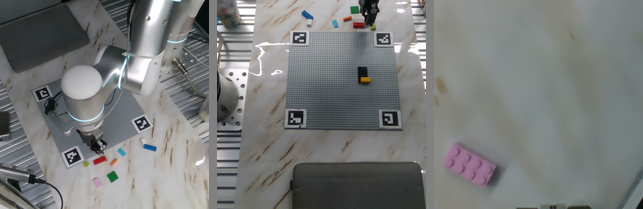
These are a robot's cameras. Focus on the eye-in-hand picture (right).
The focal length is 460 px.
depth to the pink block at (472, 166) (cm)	30
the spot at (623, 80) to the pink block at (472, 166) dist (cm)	11
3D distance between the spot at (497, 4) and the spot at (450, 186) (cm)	12
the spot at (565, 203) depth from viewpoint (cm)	30
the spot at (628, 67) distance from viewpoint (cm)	30
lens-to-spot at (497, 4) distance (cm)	31
